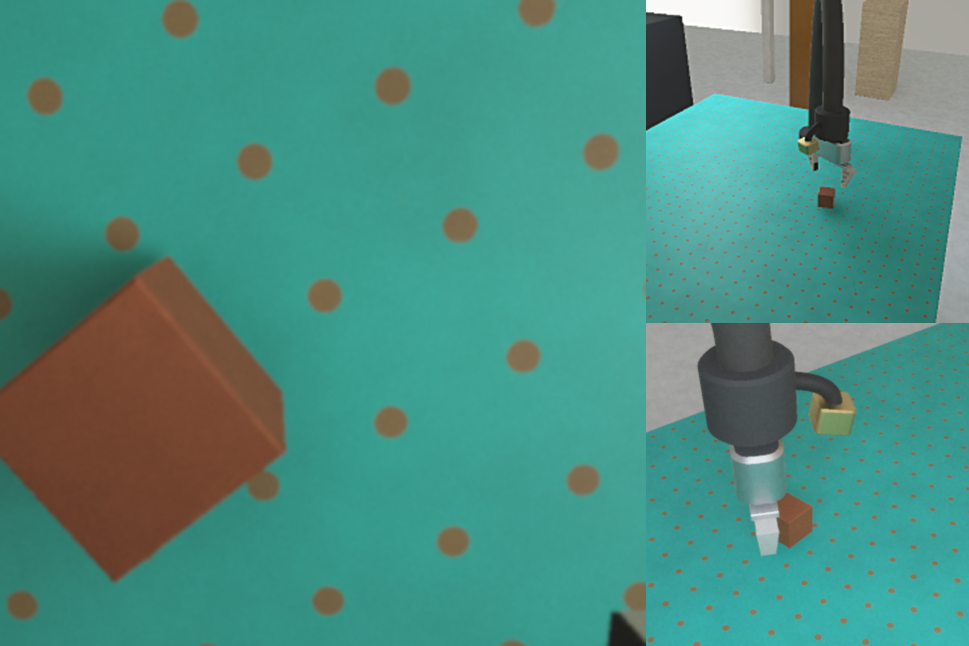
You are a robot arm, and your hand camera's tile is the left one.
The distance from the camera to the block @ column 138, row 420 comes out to 10 centimeters.
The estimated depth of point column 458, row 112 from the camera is 12 centimeters.
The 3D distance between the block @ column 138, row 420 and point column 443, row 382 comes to 6 centimeters.
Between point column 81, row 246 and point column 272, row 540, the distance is 7 centimeters.
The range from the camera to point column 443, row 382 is 13 centimeters.
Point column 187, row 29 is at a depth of 12 centimeters.
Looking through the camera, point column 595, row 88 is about 13 centimeters away.
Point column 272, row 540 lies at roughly 14 centimeters from the camera.
